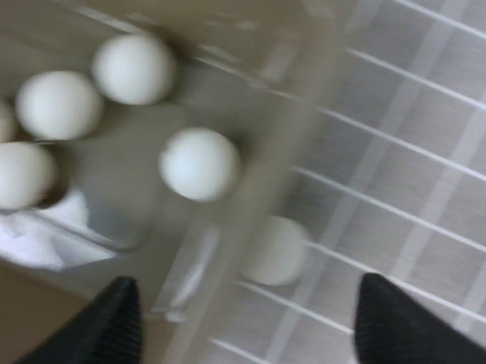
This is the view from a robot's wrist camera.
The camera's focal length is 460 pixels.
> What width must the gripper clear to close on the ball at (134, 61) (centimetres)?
Approximately 4 centimetres.
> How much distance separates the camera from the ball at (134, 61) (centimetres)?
Around 26 centimetres.
